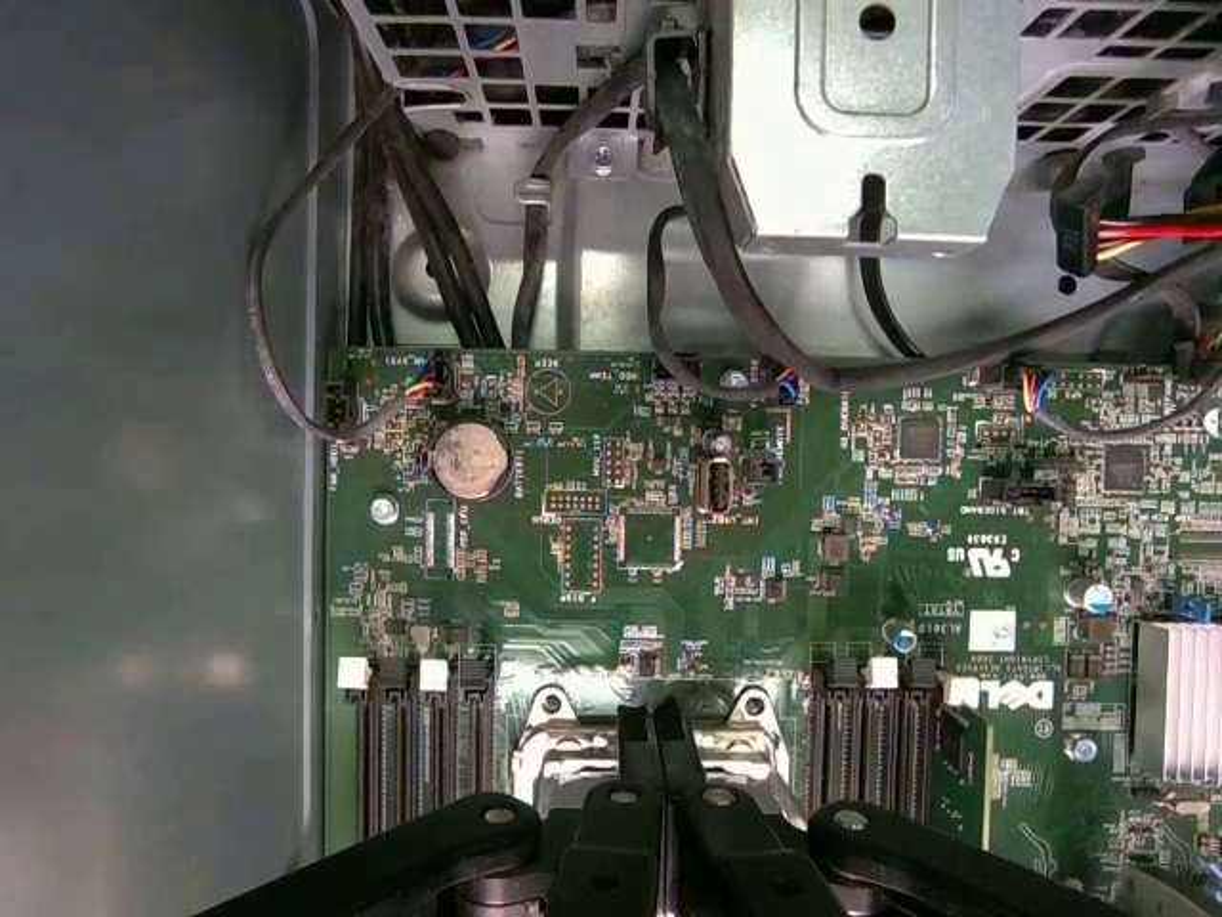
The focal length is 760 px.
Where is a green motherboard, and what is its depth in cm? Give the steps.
Pixel: (587, 526)
Opposite edges: (329, 604), (1134, 634)
Span in pixels = sqrt((1134 - 329)^2 + (634 - 604)^2) = 806 px
Actual span: about 22.4 cm
Distance from the camera = focal length * actual span / span in pixels = 760 * 22.4 / 806 = 21.1 cm
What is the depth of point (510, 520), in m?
0.21
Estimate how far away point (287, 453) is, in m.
0.19
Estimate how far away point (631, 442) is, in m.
0.21
